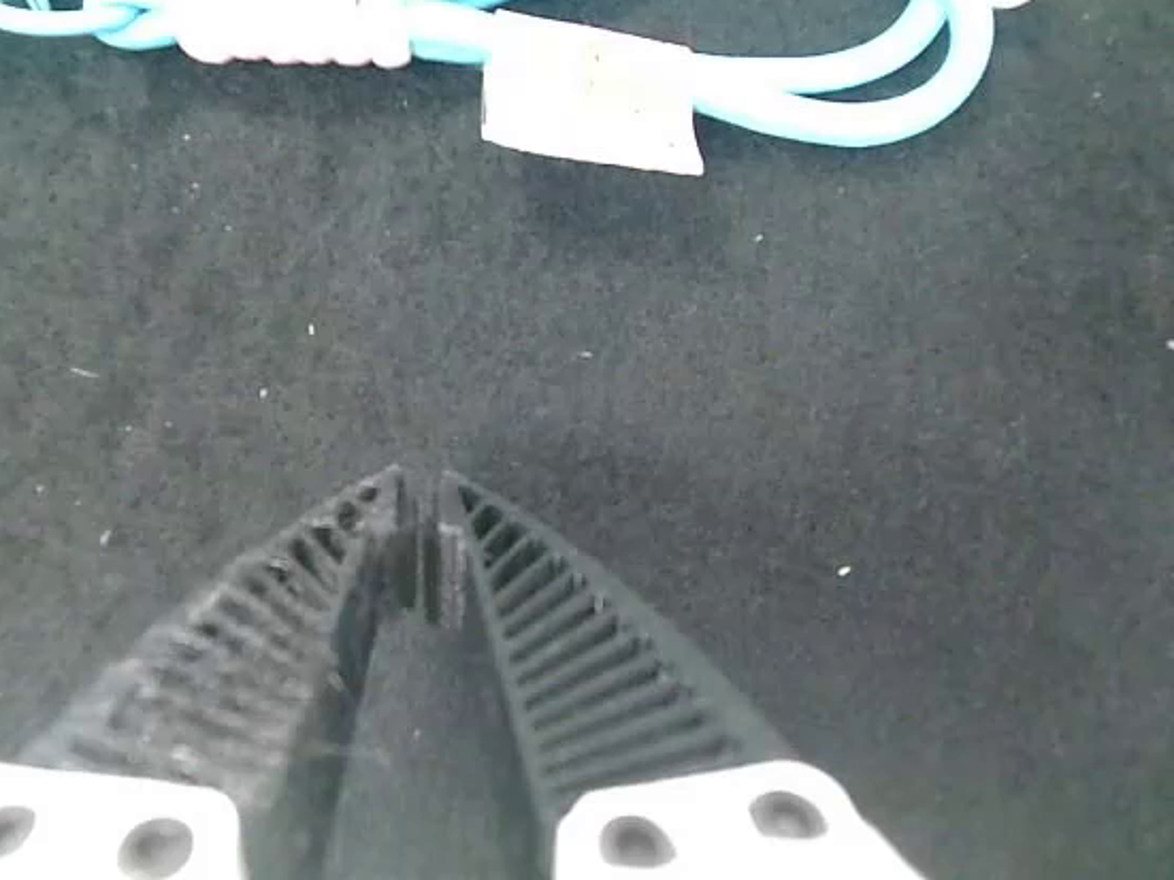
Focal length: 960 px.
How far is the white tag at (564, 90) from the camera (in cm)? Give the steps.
True size: about 3.5 cm
Edge pixels: (484, 75), (692, 114)
Size in pixels = sqrt((692 - 484)^2 + (114 - 75)^2) = 212 px
Distance from the camera = focal length * true size / size in pixels = 960 * 3.5 / 212 = 15.8 cm
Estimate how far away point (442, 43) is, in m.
0.160
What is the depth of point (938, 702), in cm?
15.3
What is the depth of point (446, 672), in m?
0.150
